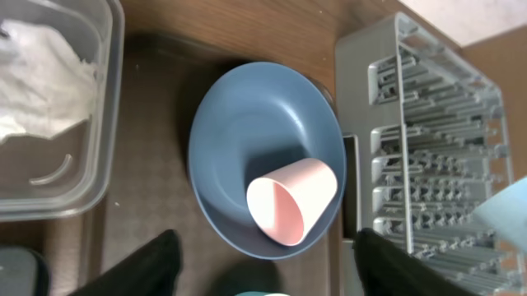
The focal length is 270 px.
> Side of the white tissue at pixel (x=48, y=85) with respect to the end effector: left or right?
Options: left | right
left
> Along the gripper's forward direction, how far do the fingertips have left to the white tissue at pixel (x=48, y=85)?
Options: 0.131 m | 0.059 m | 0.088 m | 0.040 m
0.088 m
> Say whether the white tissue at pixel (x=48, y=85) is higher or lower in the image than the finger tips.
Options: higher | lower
higher
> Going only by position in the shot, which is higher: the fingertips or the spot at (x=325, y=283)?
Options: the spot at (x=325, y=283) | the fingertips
the fingertips
